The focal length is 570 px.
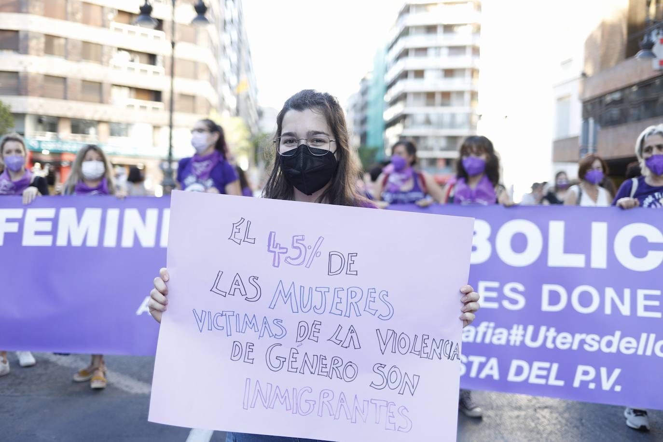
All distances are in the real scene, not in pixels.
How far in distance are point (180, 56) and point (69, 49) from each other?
798 cm

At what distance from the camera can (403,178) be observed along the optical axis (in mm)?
6352

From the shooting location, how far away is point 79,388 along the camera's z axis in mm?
4496

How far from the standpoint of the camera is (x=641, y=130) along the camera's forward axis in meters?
19.2

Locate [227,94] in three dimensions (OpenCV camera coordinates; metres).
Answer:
(-10.82, -13.12, 58.97)

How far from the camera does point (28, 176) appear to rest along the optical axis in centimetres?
505

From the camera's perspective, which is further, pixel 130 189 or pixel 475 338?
pixel 130 189

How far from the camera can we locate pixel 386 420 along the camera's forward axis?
1938mm

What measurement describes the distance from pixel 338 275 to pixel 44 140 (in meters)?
39.5

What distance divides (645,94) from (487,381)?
18.8 m

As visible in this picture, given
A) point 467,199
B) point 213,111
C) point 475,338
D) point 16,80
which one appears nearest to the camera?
point 475,338

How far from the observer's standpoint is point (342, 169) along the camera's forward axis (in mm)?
2258

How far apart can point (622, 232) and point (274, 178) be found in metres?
2.64

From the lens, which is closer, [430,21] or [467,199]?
[467,199]

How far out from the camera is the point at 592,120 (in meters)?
22.9

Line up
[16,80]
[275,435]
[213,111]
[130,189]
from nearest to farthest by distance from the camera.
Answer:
[275,435]
[130,189]
[16,80]
[213,111]

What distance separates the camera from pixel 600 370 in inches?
144

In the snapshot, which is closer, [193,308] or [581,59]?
[193,308]

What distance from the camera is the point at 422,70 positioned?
71.6 meters

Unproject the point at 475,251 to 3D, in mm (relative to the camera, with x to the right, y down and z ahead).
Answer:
(1059, 222, 4199)

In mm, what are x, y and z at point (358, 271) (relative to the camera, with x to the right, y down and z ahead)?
(95, 178, 2012)

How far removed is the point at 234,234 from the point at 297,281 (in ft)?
0.92

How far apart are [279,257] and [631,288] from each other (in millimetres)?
2734
